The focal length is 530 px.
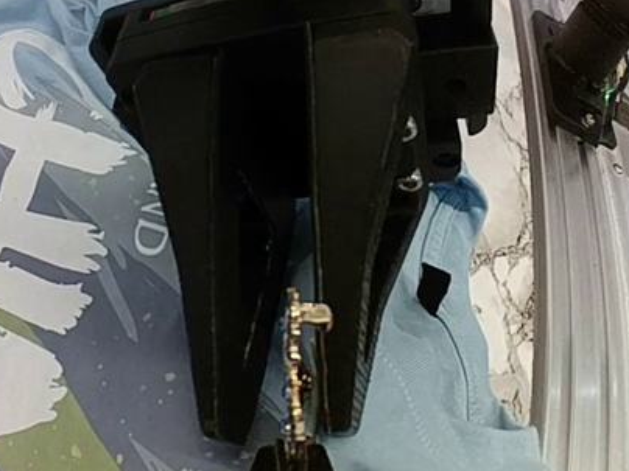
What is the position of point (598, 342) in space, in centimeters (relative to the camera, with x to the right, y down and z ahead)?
(16.1, 6.3, 26.5)

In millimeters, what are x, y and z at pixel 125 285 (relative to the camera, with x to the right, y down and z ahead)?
(-73, 20, 195)

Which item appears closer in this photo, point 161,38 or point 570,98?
point 161,38

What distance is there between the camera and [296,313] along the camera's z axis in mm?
95

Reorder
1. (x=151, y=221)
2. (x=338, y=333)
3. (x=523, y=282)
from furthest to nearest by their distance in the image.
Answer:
(x=523, y=282)
(x=151, y=221)
(x=338, y=333)

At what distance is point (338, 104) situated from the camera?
9.8cm

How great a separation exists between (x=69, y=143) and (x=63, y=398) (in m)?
0.120

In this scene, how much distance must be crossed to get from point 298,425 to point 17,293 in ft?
0.466

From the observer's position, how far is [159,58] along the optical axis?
10.9cm

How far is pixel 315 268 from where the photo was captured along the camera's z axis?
9.8 cm

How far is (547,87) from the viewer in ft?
1.289

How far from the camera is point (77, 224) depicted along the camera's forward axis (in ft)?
0.667

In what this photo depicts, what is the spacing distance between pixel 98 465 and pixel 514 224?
0.807 feet

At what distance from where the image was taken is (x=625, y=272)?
12.03 inches

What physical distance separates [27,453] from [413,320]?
0.157 meters

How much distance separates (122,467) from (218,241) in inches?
4.26

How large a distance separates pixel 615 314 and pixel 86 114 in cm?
31.8

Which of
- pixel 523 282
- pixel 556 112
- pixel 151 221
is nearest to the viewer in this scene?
pixel 151 221

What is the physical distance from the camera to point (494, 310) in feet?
0.821

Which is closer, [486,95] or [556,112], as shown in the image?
[486,95]

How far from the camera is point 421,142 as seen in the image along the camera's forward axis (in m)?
0.123

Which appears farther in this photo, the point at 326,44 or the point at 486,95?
the point at 486,95

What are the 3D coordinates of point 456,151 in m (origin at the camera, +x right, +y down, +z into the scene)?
(0.040, -0.023, 0.143)
